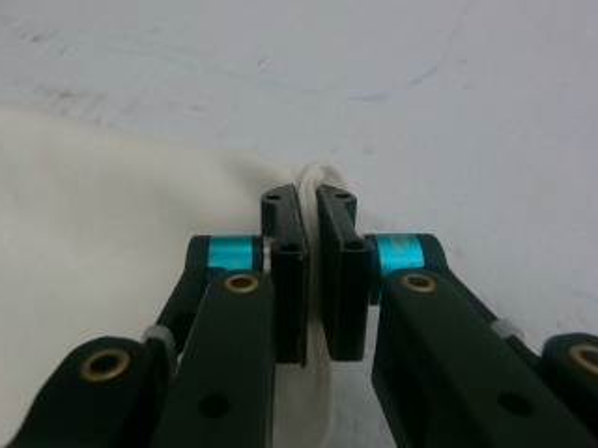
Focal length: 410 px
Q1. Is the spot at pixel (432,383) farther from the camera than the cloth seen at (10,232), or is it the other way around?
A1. cloth seen at (10,232)

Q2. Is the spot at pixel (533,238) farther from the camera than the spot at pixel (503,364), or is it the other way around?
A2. spot at pixel (533,238)

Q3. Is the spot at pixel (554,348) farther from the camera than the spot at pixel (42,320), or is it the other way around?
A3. spot at pixel (42,320)

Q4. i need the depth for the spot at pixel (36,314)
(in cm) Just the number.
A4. 11.6

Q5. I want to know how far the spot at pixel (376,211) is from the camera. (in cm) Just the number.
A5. 13.4

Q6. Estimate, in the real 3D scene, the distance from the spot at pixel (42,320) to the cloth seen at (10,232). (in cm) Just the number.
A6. 4.9

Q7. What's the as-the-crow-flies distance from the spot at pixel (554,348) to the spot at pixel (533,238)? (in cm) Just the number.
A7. 7.1

